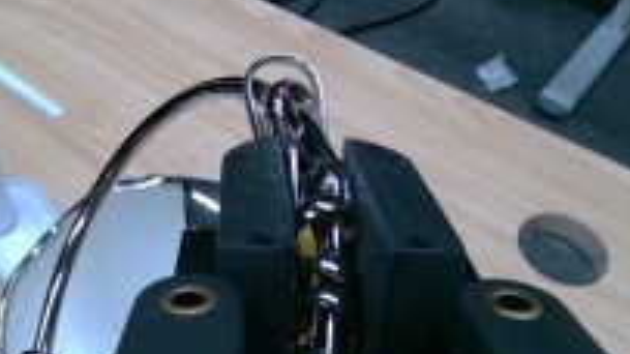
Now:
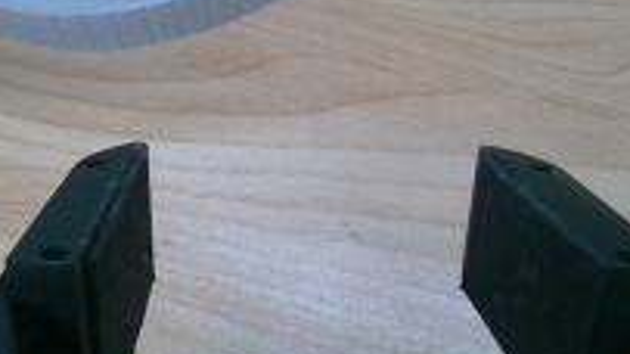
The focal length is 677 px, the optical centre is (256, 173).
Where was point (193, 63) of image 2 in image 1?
out of view
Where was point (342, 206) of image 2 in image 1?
out of view
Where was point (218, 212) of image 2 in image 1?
out of view
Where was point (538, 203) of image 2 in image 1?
on the gripper
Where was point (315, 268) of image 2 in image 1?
out of view
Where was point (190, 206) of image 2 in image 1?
out of view
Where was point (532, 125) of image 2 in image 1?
out of view
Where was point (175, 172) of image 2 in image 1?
out of view
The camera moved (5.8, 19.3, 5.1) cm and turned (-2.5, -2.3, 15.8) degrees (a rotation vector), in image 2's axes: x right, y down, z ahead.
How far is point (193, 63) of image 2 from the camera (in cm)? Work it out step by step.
Match in image 1: out of view, so can't triangulate
Depth ≈ 21.2 cm
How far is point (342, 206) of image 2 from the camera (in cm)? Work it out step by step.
Match in image 1: out of view, so can't triangulate
Depth ≈ 17.1 cm
